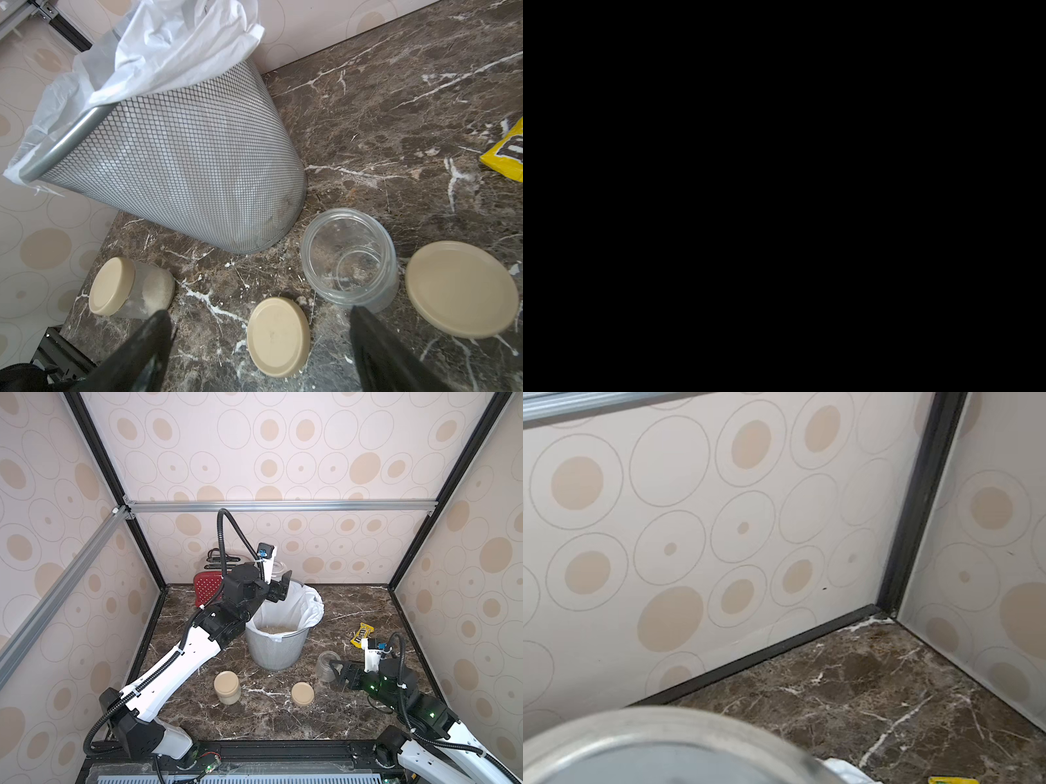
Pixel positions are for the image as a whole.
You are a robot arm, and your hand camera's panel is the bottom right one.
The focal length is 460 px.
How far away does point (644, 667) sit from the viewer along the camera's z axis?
0.658 metres

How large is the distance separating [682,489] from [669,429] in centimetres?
7.5

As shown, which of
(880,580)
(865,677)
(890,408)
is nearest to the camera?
(890,408)

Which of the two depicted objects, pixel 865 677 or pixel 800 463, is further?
pixel 865 677

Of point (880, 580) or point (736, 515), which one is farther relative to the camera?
point (880, 580)

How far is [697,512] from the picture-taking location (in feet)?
1.901

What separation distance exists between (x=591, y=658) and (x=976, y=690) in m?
0.550

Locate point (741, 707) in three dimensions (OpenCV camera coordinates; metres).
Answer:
(-0.065, 0.158, 0.671)

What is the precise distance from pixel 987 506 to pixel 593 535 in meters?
0.566

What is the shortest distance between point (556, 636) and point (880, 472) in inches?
20.61

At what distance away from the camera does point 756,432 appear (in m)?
0.574

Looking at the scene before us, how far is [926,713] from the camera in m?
0.721

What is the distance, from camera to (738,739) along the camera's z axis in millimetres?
89

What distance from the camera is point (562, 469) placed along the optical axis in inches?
17.18

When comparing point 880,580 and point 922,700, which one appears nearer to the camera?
point 922,700

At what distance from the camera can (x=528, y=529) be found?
443mm

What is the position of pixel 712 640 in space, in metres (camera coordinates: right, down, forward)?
(-0.115, 0.076, 0.719)

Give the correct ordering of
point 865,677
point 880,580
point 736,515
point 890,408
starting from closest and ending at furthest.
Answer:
1. point 736,515
2. point 890,408
3. point 865,677
4. point 880,580

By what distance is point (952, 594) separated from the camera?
2.794ft

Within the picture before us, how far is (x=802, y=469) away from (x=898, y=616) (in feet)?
1.296

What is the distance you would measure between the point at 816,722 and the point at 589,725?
2.016ft

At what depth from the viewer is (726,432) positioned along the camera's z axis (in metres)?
0.544

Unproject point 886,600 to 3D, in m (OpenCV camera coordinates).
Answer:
(0.170, 0.018, 0.918)
